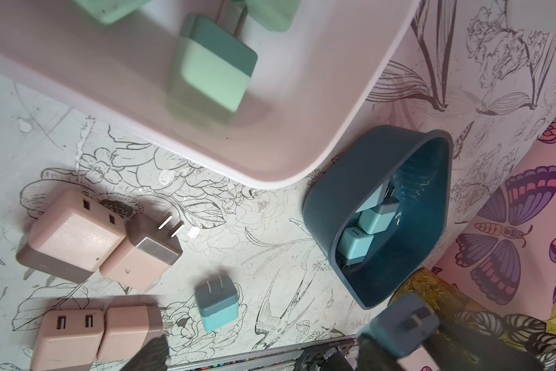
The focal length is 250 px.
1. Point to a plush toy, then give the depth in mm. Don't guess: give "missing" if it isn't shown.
missing
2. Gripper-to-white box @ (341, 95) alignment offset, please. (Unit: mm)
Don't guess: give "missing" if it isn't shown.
Right: 52 mm; up: 81 mm.
